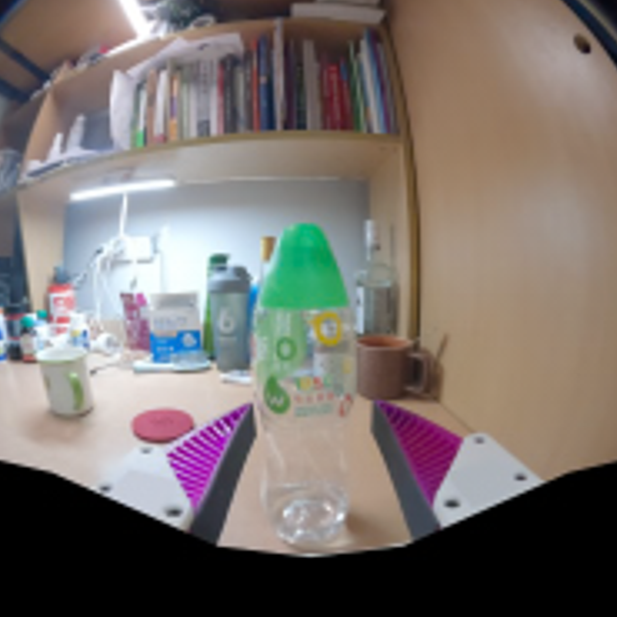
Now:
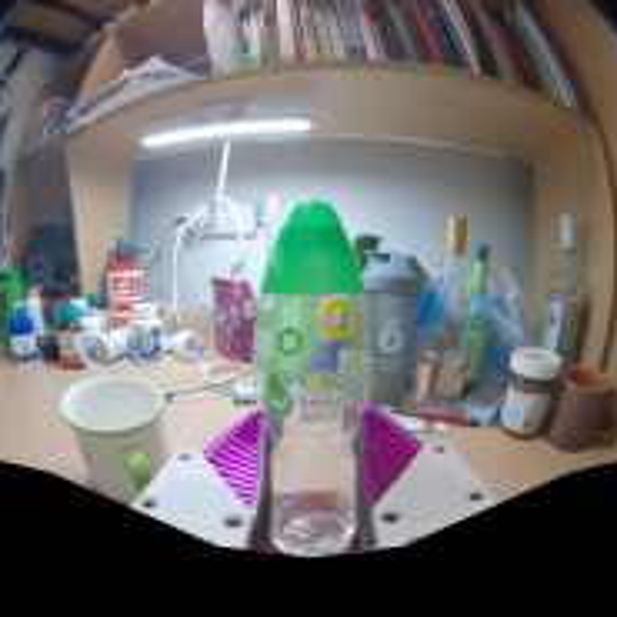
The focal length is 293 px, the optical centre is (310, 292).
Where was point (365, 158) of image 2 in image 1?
[230, 193]
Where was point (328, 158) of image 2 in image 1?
[203, 195]
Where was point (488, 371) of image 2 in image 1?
hidden
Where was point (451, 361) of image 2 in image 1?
hidden
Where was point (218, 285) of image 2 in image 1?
[125, 297]
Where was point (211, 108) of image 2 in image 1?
[113, 173]
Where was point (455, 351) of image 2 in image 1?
hidden
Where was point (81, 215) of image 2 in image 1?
[30, 249]
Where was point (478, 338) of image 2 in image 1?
hidden
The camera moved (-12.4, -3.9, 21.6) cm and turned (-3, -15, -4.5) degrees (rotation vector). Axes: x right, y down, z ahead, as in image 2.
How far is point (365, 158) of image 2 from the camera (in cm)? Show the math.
Same point in image 1: (230, 193)
Lens distortion: too large to triangulate
Depth by eye ≈ 62.5 cm
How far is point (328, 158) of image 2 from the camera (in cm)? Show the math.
Same point in image 1: (203, 195)
Lens distortion: too large to triangulate
Depth by eye ≈ 64.1 cm
